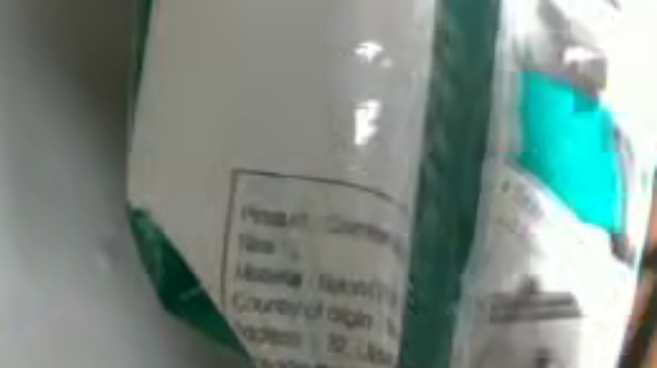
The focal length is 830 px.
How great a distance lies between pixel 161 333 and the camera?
217 millimetres

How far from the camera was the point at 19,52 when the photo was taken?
0.670ft

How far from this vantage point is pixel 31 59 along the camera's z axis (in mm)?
206

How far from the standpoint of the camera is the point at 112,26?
8.52 inches

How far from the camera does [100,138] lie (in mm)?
213

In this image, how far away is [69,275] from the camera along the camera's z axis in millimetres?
208

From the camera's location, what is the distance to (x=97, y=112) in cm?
21.3

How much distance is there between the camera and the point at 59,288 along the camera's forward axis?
0.677 ft

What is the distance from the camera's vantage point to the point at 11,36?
0.669ft
